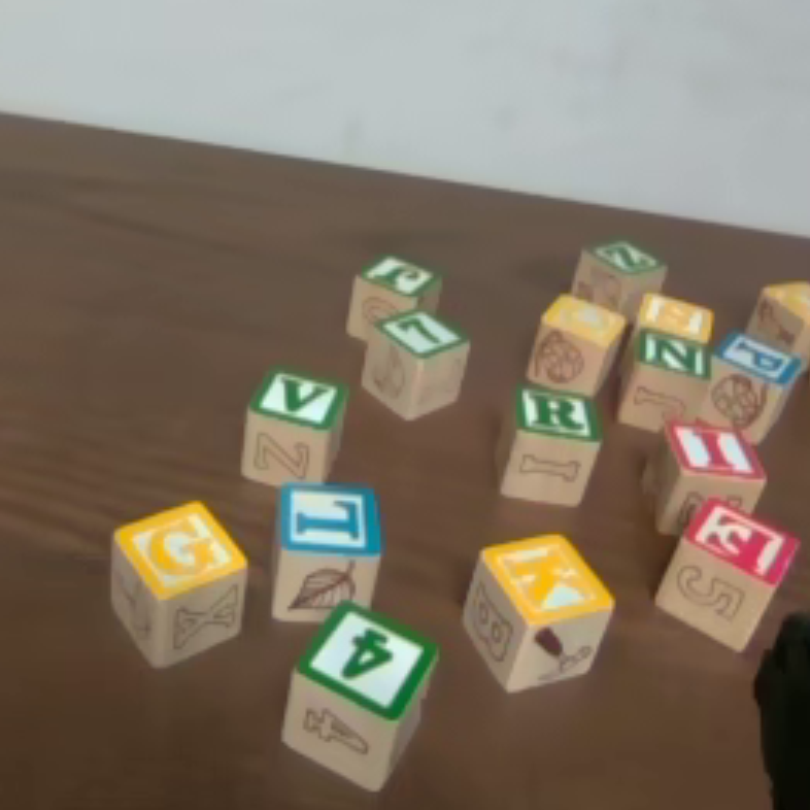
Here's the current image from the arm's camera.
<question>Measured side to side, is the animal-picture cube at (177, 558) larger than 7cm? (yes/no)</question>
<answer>no</answer>
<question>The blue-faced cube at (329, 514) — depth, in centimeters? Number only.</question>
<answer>30.8</answer>
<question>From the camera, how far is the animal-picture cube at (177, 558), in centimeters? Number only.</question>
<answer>28.7</answer>
